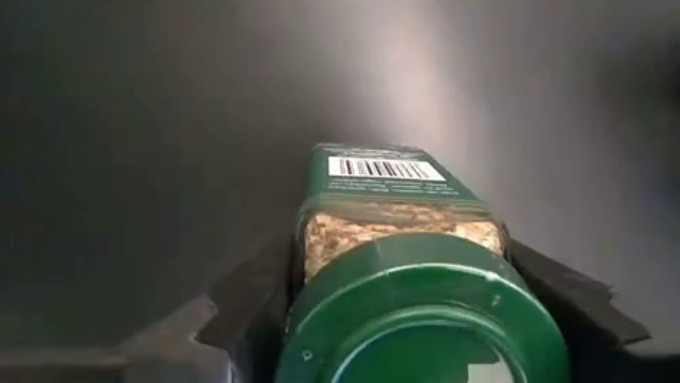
Estimate the camera's range to the green-lidded spice jar @ [402, 200]. A rough figure will do. Tell me briefly.

Estimated at 11 cm.

How far from the camera would you say the point at [673, 156] is? A rough figure will do. Tell me briefly.

20 cm.

Say the depth of the lid @ [422, 343]. A rough figure will do. Answer in a sentence.

The depth is 7 cm.

How far away does the point at [339, 285] sit from the point where this was shot? A rough figure will do. Tell me briefly.

Looks like 7 cm.

Between the green-lidded spice jar @ [402, 200] and the lid @ [422, 343], how far is it? A rough figure will do. Answer in a sentence.

The distance is about 4 cm.

Let me know the depth of the point at [103, 278]. A rough figure will do. Tell me briefly.

Looks like 21 cm.

